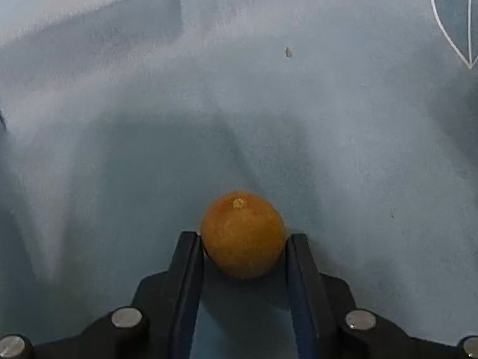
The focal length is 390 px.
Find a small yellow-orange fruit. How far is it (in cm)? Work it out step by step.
Location: (244, 236)
Edge pixels: (207, 208), (278, 260)
Size in pixels = √((278 − 207)² + (260 − 208)²) = 88 px
Real size ≈ 2.6 cm
Depth = focal length × real size / size in pixels = 390 × 2.6 / 88 = 11.5 cm
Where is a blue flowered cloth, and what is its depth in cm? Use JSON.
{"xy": [121, 36], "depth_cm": 15.6}
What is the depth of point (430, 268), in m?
0.128
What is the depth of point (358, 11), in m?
0.197
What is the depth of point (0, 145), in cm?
13.3
